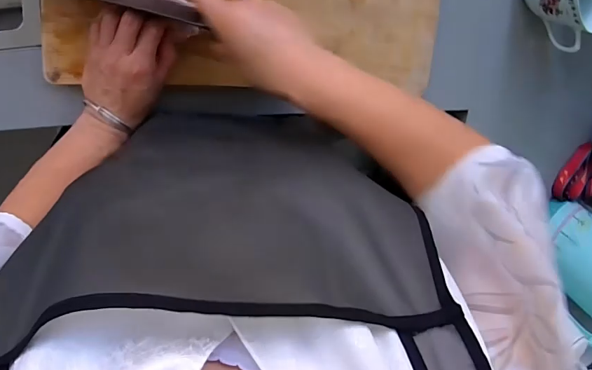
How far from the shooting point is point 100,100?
358 millimetres

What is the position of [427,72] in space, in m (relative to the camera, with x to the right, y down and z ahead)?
(0.172, -0.136, 0.516)

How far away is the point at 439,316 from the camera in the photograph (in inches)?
8.02

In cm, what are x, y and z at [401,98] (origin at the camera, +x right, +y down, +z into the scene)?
(8.4, -6.4, 32.4)

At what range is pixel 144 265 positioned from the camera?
18.9 centimetres

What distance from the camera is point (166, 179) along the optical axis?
9.57 inches

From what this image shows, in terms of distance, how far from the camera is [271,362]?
0.173 m

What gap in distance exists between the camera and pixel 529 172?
29.4 centimetres

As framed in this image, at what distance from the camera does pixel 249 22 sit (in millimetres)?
320

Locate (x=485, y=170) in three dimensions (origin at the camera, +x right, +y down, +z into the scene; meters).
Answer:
(0.131, -0.007, 0.273)

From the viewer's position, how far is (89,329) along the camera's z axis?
0.167 metres

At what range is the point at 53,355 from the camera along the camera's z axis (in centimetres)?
15.3

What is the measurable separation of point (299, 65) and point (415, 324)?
204 mm
